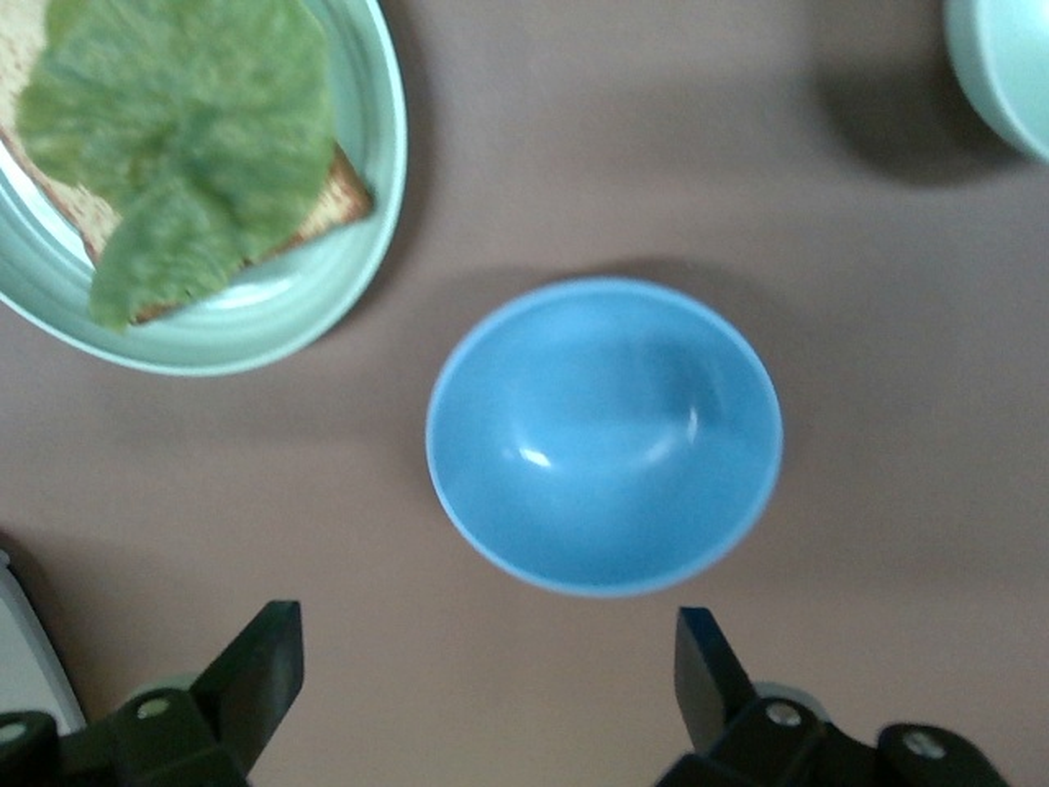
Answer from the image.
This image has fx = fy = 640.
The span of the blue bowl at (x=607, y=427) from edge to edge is 13.4 centimetres.
